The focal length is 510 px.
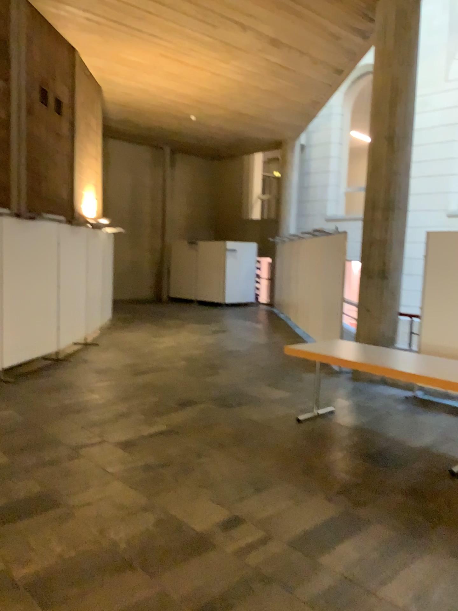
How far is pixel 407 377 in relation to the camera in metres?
4.04

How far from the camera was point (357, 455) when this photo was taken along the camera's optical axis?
13.6ft

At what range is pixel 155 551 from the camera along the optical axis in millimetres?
2713

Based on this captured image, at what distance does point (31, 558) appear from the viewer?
8.56 ft

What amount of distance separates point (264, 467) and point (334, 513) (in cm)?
74

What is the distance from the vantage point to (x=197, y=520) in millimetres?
3041

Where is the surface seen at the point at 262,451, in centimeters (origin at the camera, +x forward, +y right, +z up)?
(414, 28, -124)

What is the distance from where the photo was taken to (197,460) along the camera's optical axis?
3.90 meters

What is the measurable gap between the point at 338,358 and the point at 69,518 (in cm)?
261

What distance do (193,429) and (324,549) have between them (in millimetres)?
1947

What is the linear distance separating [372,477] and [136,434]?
1.97 meters

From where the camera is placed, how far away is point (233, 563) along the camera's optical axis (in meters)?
2.64

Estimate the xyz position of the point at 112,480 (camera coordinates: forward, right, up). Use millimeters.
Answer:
(3535, -807, -1259)

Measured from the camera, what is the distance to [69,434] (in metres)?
4.32

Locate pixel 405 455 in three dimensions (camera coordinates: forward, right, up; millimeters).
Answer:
(4195, 1466, -1297)

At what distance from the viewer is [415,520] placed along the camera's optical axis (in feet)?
10.3
